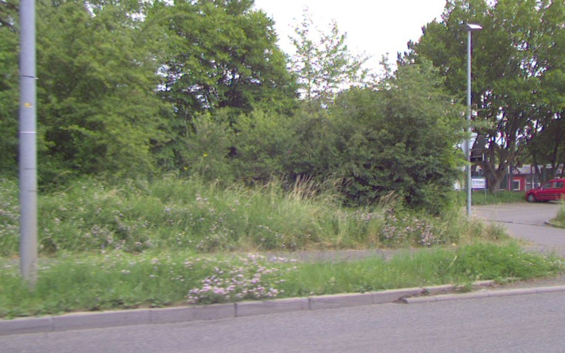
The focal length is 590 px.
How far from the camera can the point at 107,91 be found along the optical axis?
45.0ft

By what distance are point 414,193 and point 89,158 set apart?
27.8ft

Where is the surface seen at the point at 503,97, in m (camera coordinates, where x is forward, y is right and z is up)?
(38.00, 14.16, 4.84)

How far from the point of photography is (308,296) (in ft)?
23.8

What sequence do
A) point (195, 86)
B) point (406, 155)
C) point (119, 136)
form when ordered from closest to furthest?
point (119, 136), point (406, 155), point (195, 86)

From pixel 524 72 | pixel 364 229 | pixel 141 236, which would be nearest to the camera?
pixel 141 236

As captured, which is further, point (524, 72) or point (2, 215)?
point (524, 72)

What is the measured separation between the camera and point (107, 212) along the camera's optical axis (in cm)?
1162

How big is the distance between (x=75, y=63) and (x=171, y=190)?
11.4 ft

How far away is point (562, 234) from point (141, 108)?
537 inches

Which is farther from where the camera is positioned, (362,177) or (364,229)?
(362,177)

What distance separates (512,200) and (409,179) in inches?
998

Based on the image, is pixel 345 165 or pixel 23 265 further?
pixel 345 165

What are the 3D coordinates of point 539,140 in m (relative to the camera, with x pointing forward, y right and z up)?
(41.82, 18.18, 2.41)

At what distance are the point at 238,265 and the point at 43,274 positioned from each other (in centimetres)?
405

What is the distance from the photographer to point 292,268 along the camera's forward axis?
8340 millimetres

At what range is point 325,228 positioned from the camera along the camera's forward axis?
1408 centimetres

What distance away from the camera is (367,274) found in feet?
27.6

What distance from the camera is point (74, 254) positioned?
3.67 meters

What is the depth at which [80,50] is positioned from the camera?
44.3 feet

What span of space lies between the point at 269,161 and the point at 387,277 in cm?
834

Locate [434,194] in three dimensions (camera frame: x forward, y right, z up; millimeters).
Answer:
(15970, 4113, -469)

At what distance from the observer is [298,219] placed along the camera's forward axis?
13246mm
